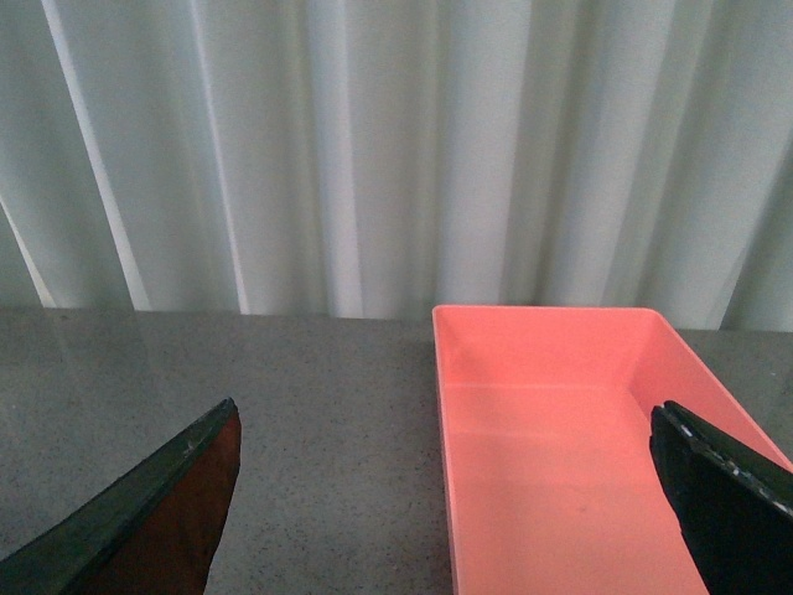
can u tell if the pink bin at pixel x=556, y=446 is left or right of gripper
right
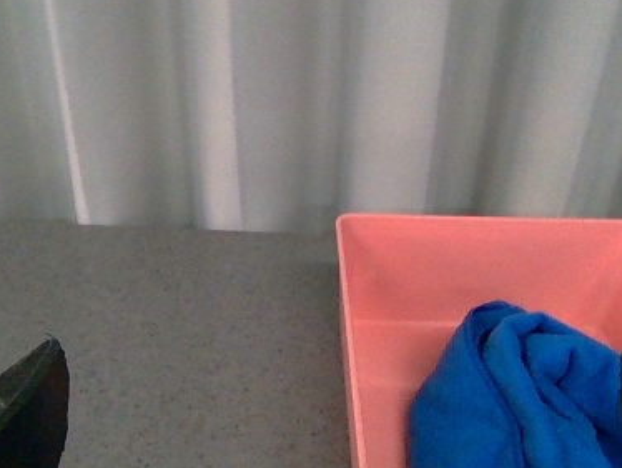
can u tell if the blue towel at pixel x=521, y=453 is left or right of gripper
right
